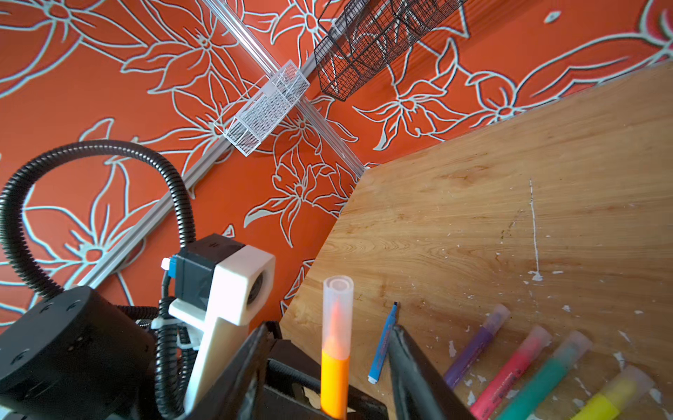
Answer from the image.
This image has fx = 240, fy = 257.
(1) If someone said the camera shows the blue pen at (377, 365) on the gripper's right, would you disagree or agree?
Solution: agree
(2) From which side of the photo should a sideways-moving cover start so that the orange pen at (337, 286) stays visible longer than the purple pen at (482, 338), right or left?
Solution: right
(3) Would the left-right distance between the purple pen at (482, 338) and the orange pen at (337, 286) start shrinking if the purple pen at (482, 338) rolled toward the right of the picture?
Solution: no
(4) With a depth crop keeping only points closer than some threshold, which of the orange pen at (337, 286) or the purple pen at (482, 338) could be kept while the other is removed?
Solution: the orange pen
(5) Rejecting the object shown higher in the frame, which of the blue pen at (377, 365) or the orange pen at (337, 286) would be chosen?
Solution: the blue pen
